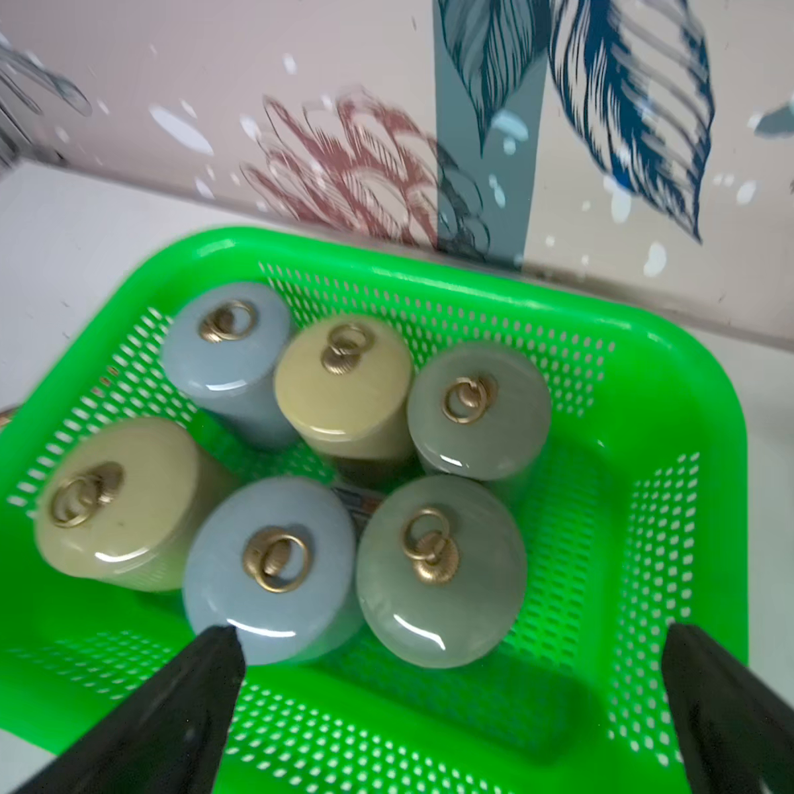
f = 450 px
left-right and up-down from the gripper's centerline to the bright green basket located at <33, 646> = 7.8 in to the left, 4.2 in down
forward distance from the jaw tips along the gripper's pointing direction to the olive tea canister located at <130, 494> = 4.3 in
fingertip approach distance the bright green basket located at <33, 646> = 2.9 in
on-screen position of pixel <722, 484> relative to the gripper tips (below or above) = above
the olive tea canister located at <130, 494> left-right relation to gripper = left
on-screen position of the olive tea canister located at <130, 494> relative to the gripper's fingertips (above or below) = above
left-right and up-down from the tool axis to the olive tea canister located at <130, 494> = 6.2 in to the left, 2.0 in down
